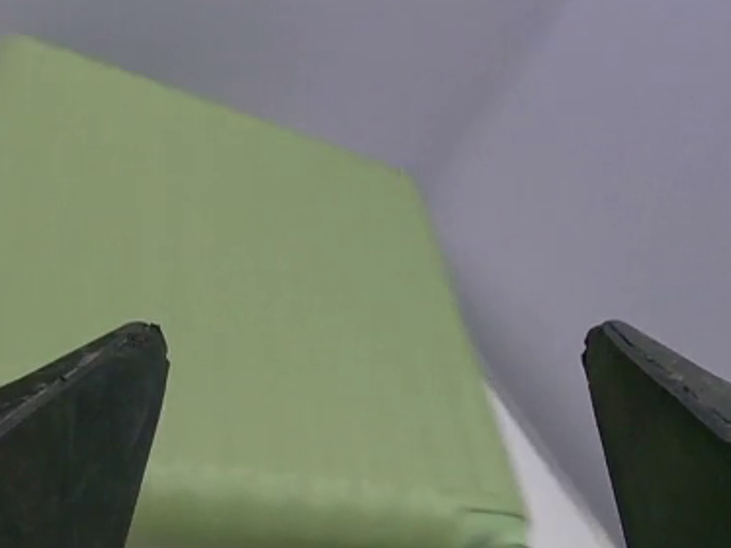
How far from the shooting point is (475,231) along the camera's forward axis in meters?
1.031

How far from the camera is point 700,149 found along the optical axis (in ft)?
2.607

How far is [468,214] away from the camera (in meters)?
1.038

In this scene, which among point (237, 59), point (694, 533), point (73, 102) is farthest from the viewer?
point (237, 59)

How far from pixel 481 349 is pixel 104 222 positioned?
0.662 m

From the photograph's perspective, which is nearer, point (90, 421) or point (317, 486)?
point (90, 421)

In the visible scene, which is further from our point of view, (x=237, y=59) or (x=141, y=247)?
(x=237, y=59)

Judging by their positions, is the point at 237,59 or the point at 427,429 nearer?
the point at 427,429

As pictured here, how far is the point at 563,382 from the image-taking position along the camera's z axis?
0.943 m

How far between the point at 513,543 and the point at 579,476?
1.747ft

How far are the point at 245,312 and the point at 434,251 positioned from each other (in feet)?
0.645

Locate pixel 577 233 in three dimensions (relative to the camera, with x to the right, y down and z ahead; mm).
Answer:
(257, -49, 914)

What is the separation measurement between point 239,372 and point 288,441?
0.161 feet

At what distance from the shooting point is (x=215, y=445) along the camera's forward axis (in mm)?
394

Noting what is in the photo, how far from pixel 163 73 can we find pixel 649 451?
29.50 inches

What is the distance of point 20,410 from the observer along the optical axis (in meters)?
0.102

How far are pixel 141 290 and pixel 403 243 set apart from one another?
22.3 cm

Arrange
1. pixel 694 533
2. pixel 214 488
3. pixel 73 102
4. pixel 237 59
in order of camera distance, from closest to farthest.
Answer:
pixel 694 533 < pixel 214 488 < pixel 73 102 < pixel 237 59

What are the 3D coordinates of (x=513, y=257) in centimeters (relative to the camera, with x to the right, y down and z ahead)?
(19.3, -2.2, 98.9)

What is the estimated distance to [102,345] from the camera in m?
0.131

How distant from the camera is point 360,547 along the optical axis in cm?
40.4

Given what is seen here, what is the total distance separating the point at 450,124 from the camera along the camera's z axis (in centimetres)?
104.8

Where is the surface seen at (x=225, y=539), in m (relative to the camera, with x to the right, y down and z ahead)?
(-0.067, 0.127, 0.375)
